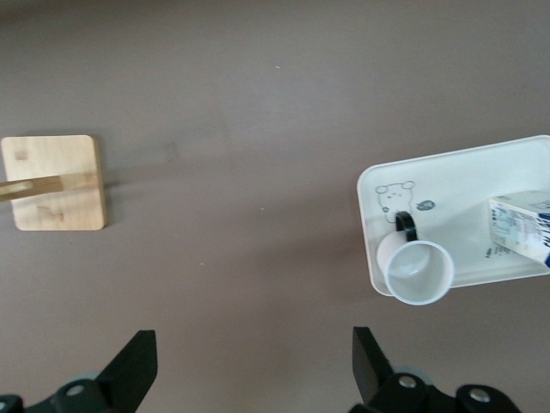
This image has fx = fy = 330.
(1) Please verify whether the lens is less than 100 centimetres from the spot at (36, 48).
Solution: Yes
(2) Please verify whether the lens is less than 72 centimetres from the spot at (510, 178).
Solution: Yes
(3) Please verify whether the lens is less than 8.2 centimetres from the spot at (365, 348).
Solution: No
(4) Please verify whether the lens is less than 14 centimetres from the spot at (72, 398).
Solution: Yes
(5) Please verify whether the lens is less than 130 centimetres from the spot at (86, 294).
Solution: Yes
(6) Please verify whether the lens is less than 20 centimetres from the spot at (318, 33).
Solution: No
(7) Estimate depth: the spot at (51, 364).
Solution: About 64.0 centimetres from the camera.
